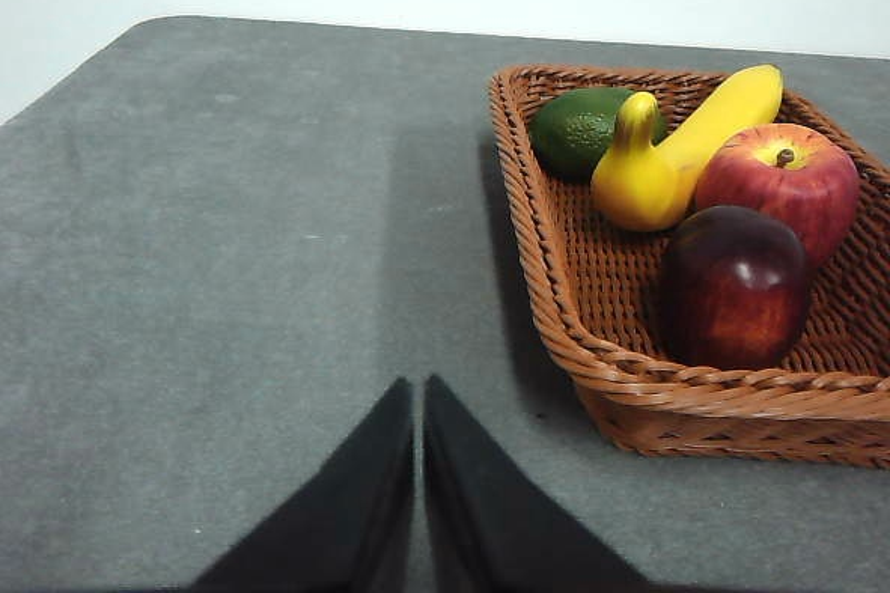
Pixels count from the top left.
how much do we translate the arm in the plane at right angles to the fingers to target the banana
Adjust 17.0 cm right and 0.0 cm up.
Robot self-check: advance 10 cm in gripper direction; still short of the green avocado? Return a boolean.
true
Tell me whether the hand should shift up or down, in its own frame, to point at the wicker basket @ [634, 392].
Go down.
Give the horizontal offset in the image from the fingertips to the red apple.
Probably 16.0 cm right.
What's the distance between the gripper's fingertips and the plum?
The fingertips are 17.6 cm from the plum.
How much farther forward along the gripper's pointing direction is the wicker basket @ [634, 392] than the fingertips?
That'd be 7.5 cm.
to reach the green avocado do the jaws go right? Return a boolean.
true
